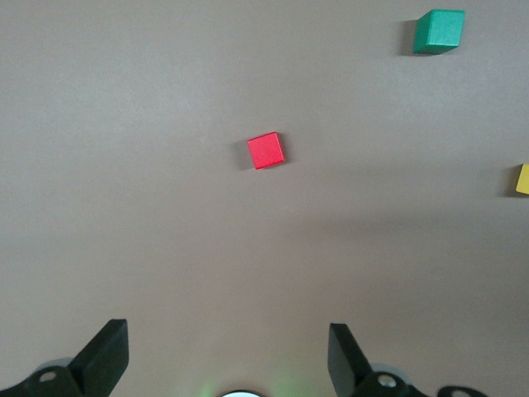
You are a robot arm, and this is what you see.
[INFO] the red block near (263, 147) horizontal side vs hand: Right.
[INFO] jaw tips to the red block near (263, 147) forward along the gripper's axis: 402 millimeters.
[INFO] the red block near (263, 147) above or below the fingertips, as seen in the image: Above.
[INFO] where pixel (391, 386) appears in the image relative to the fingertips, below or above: Below.
